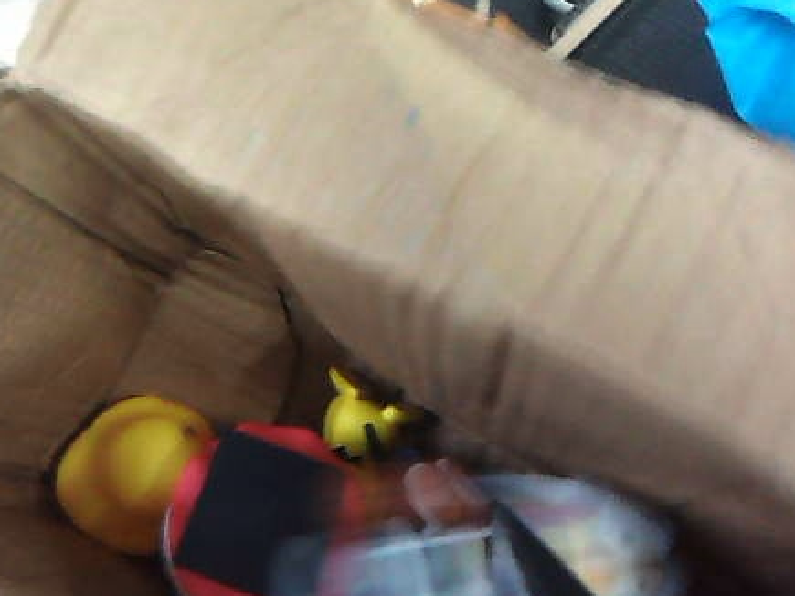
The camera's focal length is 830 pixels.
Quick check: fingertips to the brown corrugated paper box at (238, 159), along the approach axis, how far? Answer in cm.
Roughly 7.6 centimeters.
